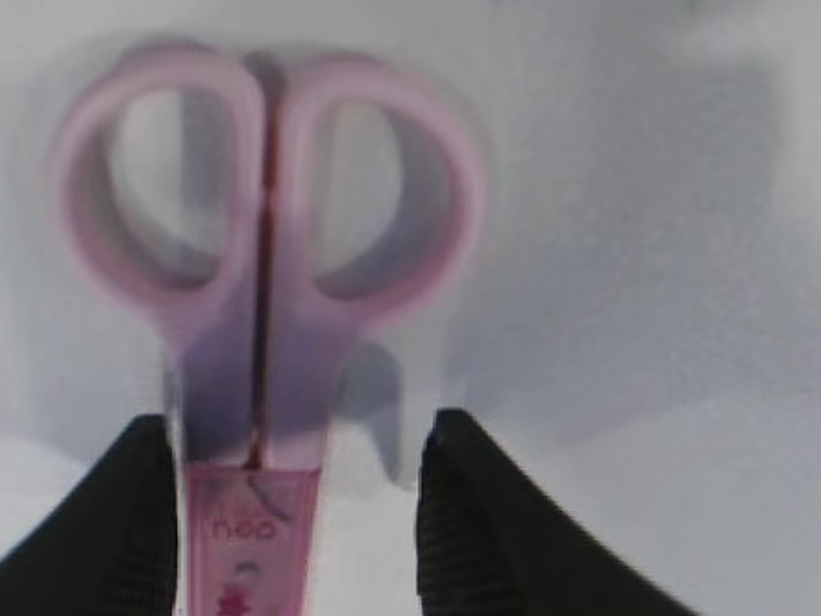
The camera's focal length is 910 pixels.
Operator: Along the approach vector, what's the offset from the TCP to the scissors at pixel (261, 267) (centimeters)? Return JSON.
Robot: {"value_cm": 0.6}
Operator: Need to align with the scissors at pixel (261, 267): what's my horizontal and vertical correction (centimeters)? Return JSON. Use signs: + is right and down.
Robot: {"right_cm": -0.4, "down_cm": -2.3}
